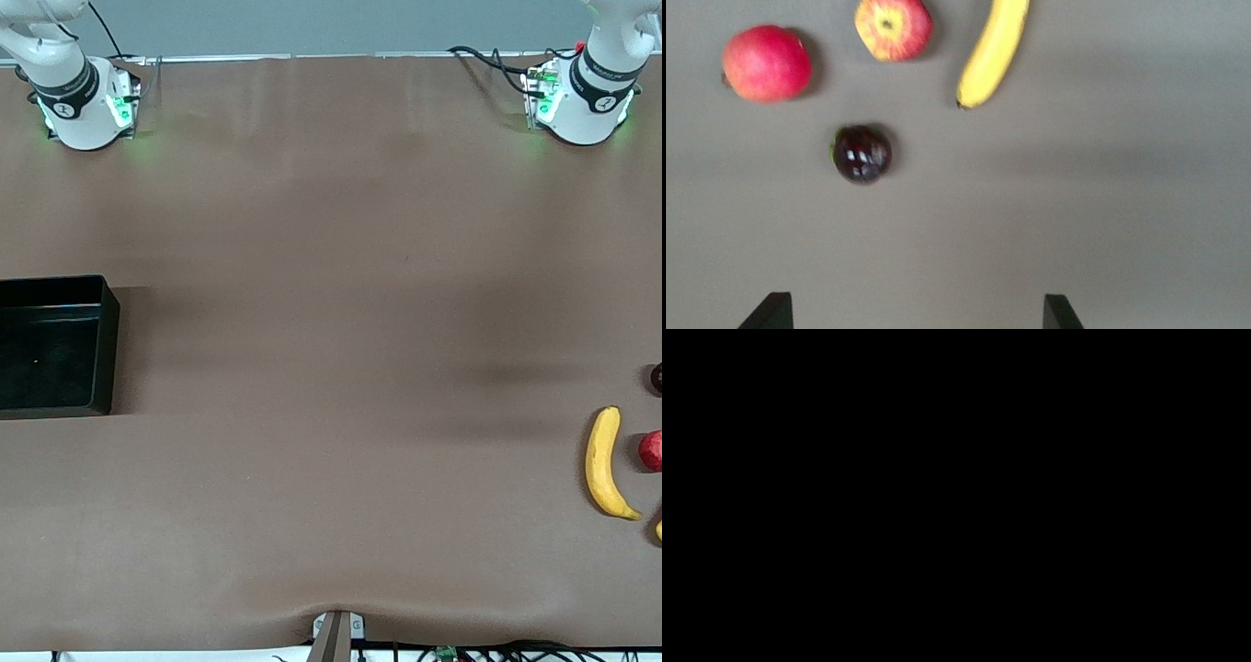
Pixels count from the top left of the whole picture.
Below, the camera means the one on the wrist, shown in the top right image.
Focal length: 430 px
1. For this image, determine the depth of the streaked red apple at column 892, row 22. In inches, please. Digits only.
14.8
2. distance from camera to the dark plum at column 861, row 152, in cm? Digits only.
42.1
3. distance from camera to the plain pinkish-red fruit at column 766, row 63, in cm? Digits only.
38.6
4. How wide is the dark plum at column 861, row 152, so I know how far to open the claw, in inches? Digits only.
2.3
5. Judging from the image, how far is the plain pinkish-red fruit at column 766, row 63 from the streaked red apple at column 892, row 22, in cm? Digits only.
12.1
